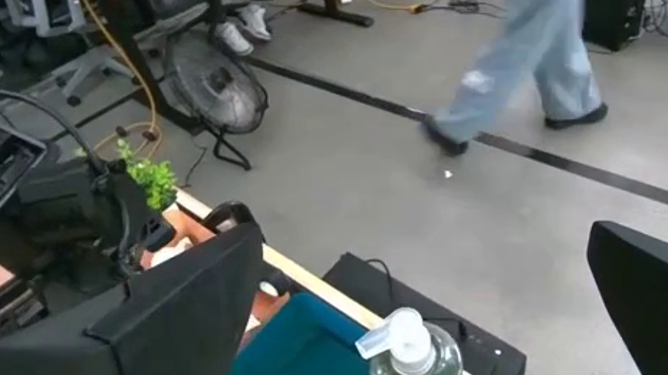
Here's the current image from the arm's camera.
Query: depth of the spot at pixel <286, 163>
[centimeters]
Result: The spot at pixel <286, 163> sits about 224.1 cm away.
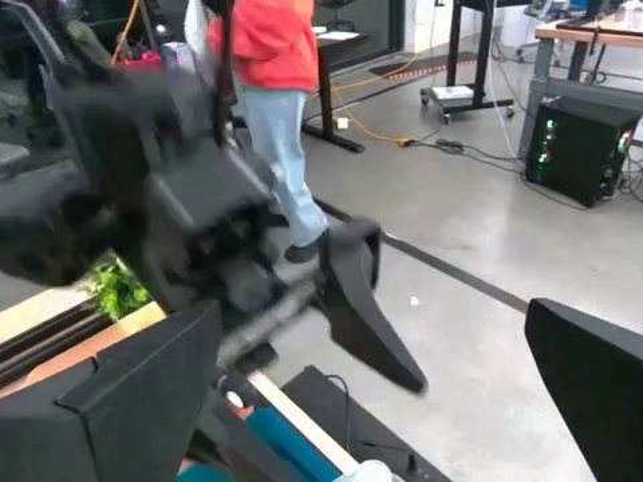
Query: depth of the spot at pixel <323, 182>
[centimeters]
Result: The spot at pixel <323, 182> sits about 288.2 cm away.
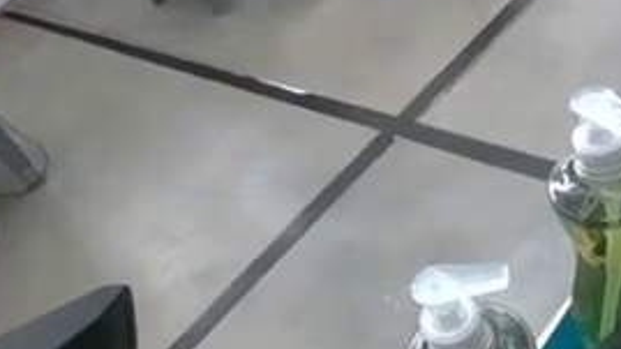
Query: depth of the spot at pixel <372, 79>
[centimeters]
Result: The spot at pixel <372, 79> sits about 257.4 cm away.
